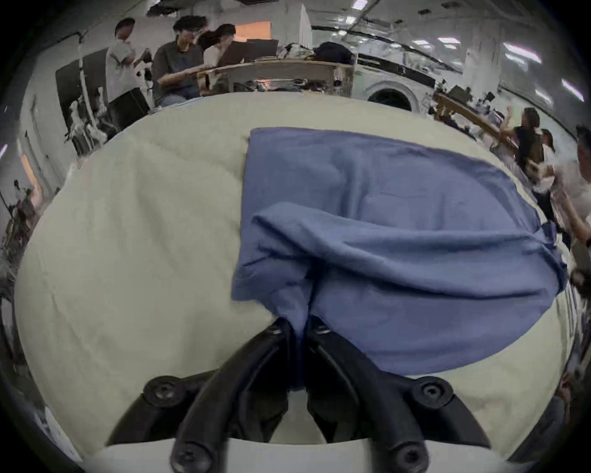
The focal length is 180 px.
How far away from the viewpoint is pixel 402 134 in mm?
311

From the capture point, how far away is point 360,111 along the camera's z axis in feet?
1.371

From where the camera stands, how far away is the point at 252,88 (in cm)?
135.5

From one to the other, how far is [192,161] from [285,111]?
0.853 feet

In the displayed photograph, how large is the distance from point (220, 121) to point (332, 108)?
290 mm

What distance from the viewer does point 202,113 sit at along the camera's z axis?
14.91 inches

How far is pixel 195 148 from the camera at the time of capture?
0.219 meters

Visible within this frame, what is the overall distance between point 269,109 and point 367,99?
0.966 m

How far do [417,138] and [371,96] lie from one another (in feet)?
3.051

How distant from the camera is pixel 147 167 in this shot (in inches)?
7.74

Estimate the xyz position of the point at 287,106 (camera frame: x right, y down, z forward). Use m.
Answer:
(-0.022, -0.341, 0.393)

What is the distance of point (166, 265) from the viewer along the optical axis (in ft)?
0.370

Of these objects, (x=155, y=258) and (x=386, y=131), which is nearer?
(x=155, y=258)

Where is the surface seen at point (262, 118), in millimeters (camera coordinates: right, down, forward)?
(-65, -234, 305)

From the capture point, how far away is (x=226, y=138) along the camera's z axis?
235 mm

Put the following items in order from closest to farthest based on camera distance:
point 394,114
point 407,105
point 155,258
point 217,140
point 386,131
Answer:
point 155,258
point 217,140
point 386,131
point 394,114
point 407,105

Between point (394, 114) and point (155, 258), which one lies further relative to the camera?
point (394, 114)

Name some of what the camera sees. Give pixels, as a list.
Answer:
- shirt (387, 225)
